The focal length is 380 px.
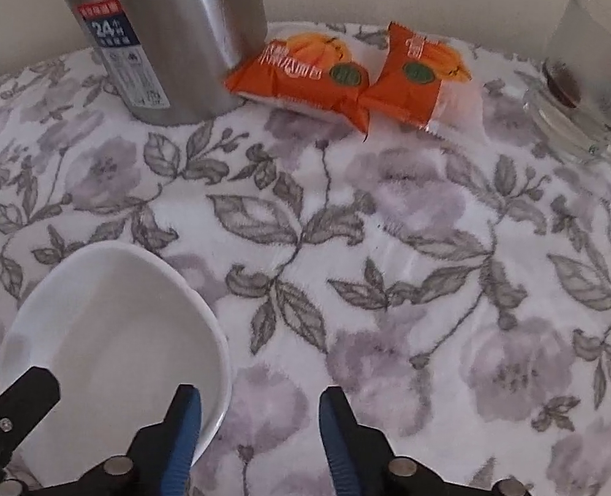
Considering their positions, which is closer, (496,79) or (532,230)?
(532,230)

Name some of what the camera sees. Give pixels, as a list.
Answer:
- saucer [565,133]

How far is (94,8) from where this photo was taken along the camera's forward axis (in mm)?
164

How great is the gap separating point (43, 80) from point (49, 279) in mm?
320

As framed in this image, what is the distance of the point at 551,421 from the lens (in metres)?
0.164

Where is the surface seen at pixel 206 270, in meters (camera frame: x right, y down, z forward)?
(-0.056, 0.013, 0.208)

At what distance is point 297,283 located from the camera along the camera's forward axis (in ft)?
0.665

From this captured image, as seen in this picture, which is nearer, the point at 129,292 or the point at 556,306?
the point at 129,292

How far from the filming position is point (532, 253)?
0.670 ft

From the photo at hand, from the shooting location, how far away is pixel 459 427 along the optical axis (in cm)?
16.7

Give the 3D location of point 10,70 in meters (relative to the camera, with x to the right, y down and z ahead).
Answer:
(-0.385, -0.264, 0.354)

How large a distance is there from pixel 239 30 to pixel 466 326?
8.97 inches

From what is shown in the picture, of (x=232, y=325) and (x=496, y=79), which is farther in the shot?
(x=496, y=79)

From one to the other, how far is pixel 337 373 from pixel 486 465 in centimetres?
9.7

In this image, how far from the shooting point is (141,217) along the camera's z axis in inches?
8.83

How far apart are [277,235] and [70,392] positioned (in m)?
0.156

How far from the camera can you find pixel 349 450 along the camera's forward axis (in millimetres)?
81

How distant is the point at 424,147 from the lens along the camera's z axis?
235 millimetres
